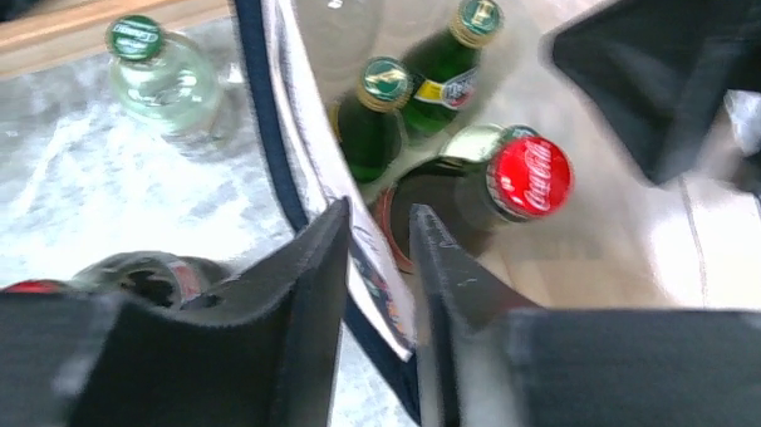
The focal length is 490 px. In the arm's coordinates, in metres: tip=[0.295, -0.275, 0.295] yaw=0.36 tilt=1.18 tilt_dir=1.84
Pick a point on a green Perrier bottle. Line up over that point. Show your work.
Green Perrier bottle: pixel (364, 119)
Spot straight below the gripper: (366, 226)
Error right in the image ≈ 0.012 m
Error up in the image ≈ 0.077 m
Image right, in the arm's axes = (cos(yaw), sin(yaw)) = (cos(0.36), sin(0.36)) = (0.936, 0.352)
Image up, in the arm's axes = (-sin(yaw), cos(yaw)) = (-0.352, 0.936)
Move = error right · image right + error up · image up = 0.012 · (0.936, 0.352) + 0.077 · (-0.352, 0.936) = (-0.016, 0.076) m
Target = tip + move = (0.295, -0.275) + (-0.016, 0.076) = (0.279, -0.199) m
Length of the move = √((-0.016)² + 0.076²) = 0.078 m
Lined up before the move (within 0.02 m)? 0.078 ≥ 0.02, so no
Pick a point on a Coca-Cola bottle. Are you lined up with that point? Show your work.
Coca-Cola bottle: pixel (523, 183)
Spot straight below the gripper: (366, 226)
Error right in the image ≈ 0.046 m
Error up in the image ≈ 0.011 m
Image right, in the arm's axes = (cos(yaw), sin(yaw)) = (cos(0.36), sin(0.36)) = (0.936, 0.352)
Image up, in the arm's axes = (-sin(yaw), cos(yaw)) = (-0.352, 0.936)
Move = error right · image right + error up · image up = 0.046 · (0.936, 0.352) + 0.011 · (-0.352, 0.936) = (0.039, 0.026) m
Target = tip + move = (0.295, -0.275) + (0.039, 0.026) = (0.334, -0.249) m
Length of the move = √(0.039² + 0.026²) = 0.047 m
Lined up (within 0.02 m)? 0.047 ≥ 0.02, so no
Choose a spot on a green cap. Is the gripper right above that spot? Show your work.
Green cap: pixel (134, 35)
Spot straight below the gripper: (366, 226)
Error right in the image ≈ -0.116 m
Error up in the image ≈ 0.107 m
Image right, in the arm's axes = (cos(yaw), sin(yaw)) = (cos(0.36), sin(0.36)) = (0.936, 0.352)
Image up, in the arm's axes = (-sin(yaw), cos(yaw)) = (-0.352, 0.936)
Move = error right · image right + error up · image up = -0.116 · (0.936, 0.352) + 0.107 · (-0.352, 0.936) = (-0.146, 0.059) m
Target = tip + move = (0.295, -0.275) + (-0.146, 0.059) = (0.149, -0.216) m
Length of the move = √((-0.146)² + 0.059²) = 0.157 m
Lined up (within 0.02 m)? 0.157 ≥ 0.02, so no
